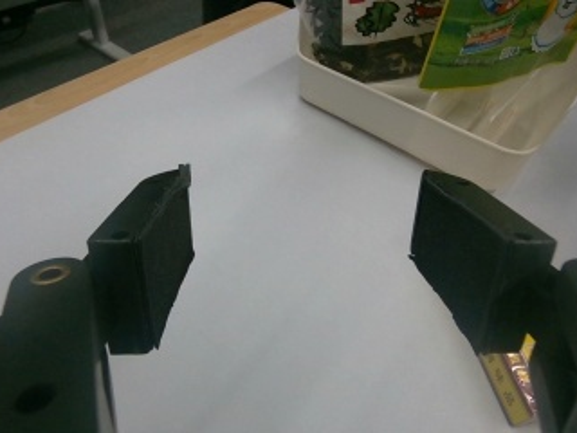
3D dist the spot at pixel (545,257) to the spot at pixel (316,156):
281 mm.
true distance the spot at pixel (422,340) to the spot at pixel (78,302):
223 mm.
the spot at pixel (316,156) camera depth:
349 mm.
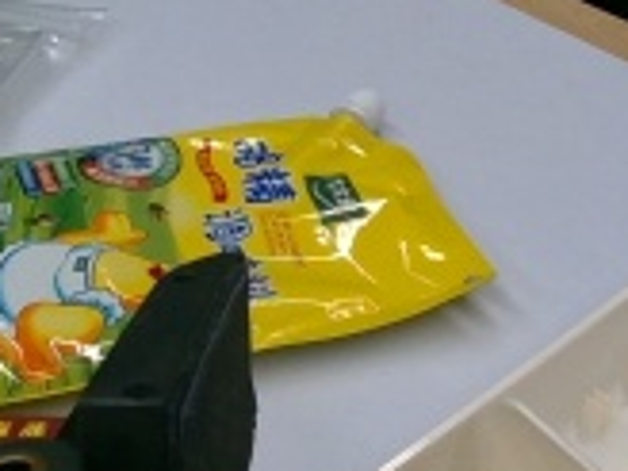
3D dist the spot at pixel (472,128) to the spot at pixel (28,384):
238 mm.
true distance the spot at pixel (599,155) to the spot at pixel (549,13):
171 mm.
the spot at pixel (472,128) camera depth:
407 mm.
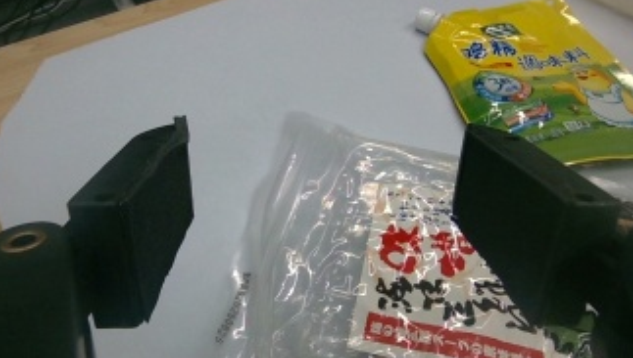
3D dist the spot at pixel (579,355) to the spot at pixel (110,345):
222 mm.
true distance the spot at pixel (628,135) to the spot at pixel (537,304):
278 mm.
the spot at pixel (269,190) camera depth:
279 mm.
